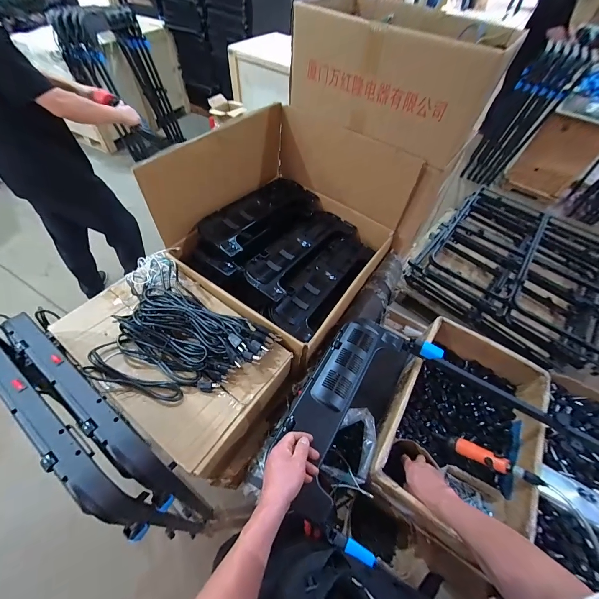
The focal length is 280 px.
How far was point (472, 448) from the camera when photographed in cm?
72.2

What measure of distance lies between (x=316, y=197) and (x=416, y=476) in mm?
933

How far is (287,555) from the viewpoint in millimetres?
599

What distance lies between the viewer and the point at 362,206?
1031 mm

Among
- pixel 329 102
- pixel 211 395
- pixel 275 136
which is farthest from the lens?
pixel 275 136

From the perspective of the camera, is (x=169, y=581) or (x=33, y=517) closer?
(x=169, y=581)

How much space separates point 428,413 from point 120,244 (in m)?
1.75

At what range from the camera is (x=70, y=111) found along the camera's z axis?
41.46 inches

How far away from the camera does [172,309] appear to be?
707mm

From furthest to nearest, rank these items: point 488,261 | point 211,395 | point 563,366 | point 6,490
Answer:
point 488,261, point 563,366, point 6,490, point 211,395

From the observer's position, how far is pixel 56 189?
1.35 m

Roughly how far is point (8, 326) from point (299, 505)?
0.69 m

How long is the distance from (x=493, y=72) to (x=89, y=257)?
201.6 cm

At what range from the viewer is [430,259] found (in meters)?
1.80

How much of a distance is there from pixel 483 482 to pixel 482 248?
1.72 metres

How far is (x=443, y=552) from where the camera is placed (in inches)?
27.74

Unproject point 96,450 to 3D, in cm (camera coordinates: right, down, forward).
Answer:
(-34.1, 25.4, 46.7)

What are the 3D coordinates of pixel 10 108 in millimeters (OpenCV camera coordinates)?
(-1126, -745, 1079)

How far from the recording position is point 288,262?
3.056ft

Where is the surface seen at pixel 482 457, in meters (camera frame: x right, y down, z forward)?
(0.464, 0.401, 0.703)

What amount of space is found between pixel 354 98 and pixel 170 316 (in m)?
0.80

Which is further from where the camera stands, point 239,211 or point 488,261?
point 488,261
